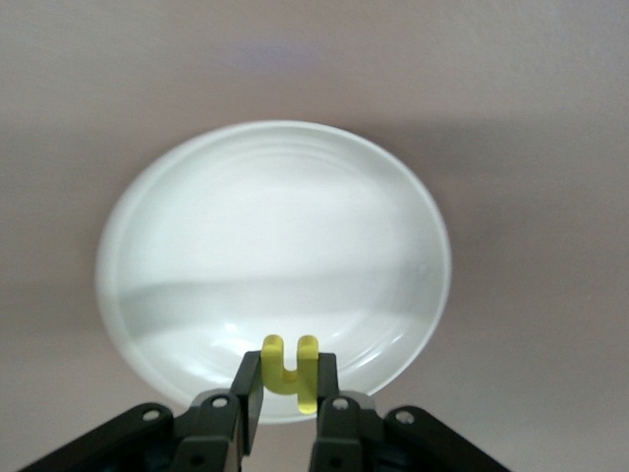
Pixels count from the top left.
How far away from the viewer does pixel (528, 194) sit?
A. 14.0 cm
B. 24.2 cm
B. 24.2 cm
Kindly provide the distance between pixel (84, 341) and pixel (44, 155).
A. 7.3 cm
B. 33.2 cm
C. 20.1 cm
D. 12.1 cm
D. 12.1 cm
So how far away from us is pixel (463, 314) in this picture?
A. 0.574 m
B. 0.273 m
B. 0.273 m
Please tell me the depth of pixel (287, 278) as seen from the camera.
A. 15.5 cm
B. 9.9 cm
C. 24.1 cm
C. 24.1 cm
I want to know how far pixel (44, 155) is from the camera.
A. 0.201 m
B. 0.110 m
A. 0.201 m
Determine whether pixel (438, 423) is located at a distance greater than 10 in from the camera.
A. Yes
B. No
B. No
